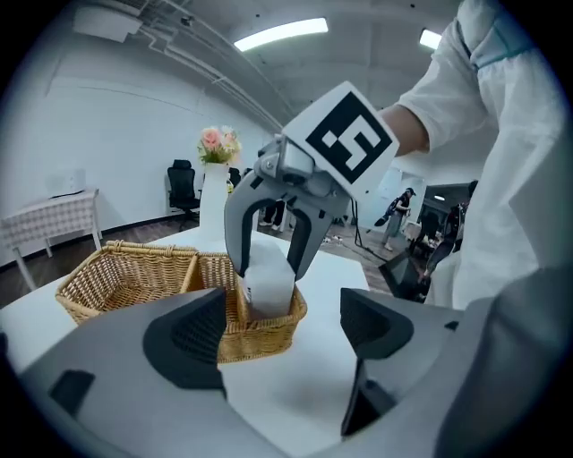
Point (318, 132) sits 3.9 inches from the camera.
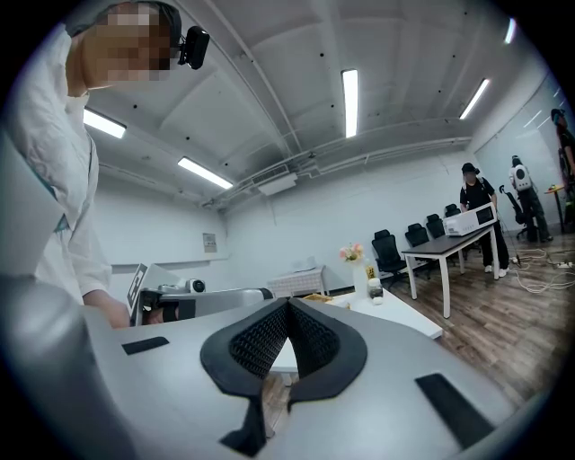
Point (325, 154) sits 118.1 inches from the camera.
